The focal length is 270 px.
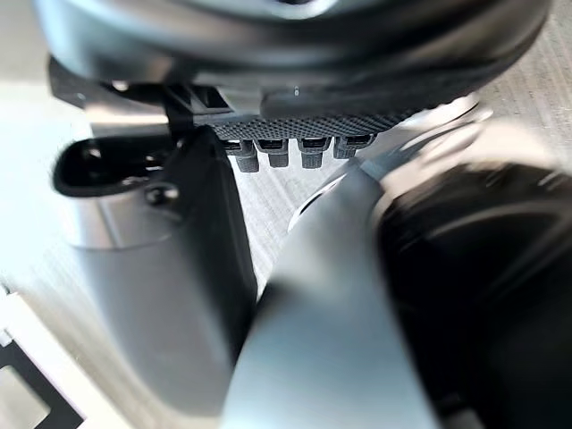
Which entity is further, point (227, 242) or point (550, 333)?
point (550, 333)

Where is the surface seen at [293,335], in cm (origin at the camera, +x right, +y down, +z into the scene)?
(0.0, 2.7, 6.3)

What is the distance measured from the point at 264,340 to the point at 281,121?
0.06 m

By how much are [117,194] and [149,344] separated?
0.112ft

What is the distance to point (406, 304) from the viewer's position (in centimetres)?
9.2

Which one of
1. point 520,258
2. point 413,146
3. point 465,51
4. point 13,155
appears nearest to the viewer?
point 465,51

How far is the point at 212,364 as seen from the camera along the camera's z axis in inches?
2.51

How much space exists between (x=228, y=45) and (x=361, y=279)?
2.29 inches

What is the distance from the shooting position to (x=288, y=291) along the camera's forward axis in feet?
0.24

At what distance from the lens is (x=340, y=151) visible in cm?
12.9

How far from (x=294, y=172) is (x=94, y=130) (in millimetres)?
638

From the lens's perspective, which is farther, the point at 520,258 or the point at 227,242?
the point at 520,258

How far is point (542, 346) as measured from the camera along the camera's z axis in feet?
0.27

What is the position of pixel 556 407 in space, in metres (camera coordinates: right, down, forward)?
(0.067, 0.048, 0.067)

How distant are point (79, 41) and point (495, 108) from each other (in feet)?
2.15

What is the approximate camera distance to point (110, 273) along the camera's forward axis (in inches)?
1.93

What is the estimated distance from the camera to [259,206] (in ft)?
2.45

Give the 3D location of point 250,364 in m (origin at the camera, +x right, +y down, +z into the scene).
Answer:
(-0.010, 0.034, 0.064)

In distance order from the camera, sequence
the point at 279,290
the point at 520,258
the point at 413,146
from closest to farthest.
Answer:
1. the point at 279,290
2. the point at 520,258
3. the point at 413,146

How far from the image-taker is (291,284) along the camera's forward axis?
7.3 cm

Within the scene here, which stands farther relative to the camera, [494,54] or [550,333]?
[550,333]

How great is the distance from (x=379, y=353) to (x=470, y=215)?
0.10 m

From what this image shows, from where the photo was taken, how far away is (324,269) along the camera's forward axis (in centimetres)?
7.4
